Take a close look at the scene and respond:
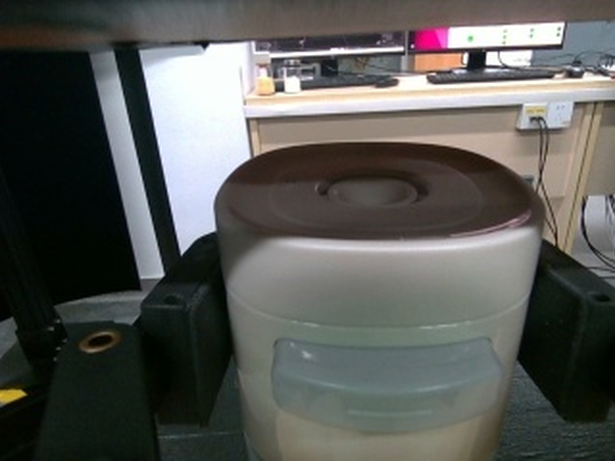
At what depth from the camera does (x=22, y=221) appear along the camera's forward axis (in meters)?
1.27

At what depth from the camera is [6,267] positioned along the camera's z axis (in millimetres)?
1246

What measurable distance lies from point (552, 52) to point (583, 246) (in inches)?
33.16

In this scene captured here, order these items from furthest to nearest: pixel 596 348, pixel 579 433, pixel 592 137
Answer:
pixel 592 137 → pixel 579 433 → pixel 596 348

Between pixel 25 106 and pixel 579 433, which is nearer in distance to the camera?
pixel 579 433

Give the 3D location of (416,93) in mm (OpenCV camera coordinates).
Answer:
(381, -481, 1443)

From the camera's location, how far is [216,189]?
1514 millimetres

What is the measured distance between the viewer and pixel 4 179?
121.0cm

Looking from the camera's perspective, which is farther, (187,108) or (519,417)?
(187,108)

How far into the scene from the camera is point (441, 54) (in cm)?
173.1

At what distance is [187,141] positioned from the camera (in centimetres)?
144.5

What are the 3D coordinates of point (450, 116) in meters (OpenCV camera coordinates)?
(0.506, -0.404, 1.451)

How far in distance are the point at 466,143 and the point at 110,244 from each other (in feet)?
4.20

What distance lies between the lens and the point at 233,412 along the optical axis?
393 millimetres

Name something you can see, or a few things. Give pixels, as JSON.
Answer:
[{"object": "dark brown lid", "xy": [377, 212]}]

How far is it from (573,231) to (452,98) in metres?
0.73

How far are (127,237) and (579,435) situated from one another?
135.8cm

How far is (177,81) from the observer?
4.495ft
